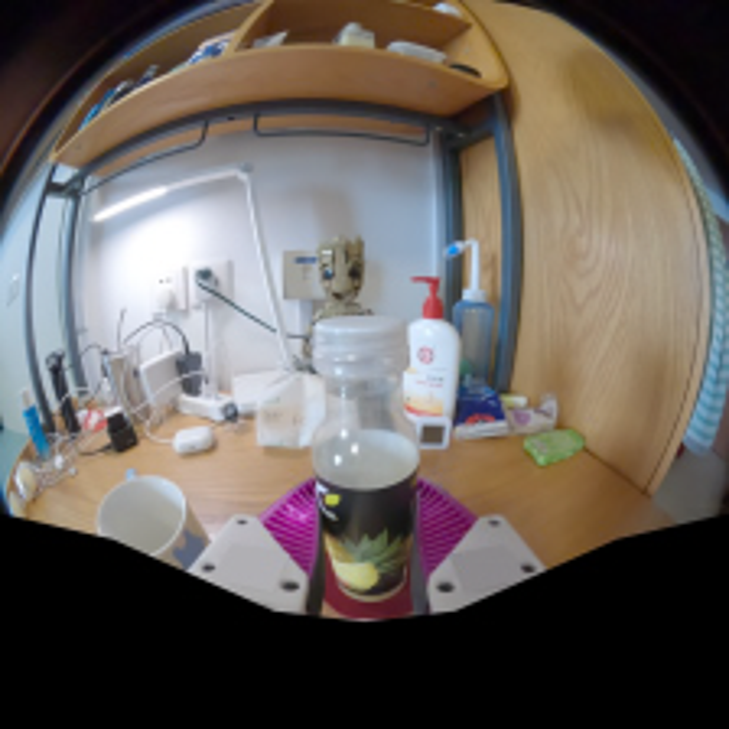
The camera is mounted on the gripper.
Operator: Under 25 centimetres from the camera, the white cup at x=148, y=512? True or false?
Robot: True
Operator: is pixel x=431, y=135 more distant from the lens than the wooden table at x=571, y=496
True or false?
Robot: True
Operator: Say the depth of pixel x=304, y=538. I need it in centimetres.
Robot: Approx. 8.7 centimetres
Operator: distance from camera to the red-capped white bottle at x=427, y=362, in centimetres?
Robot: Approx. 34.5 centimetres
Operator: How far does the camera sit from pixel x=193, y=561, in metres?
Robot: Approx. 0.114 metres
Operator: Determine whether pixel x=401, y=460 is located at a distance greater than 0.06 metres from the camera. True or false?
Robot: True
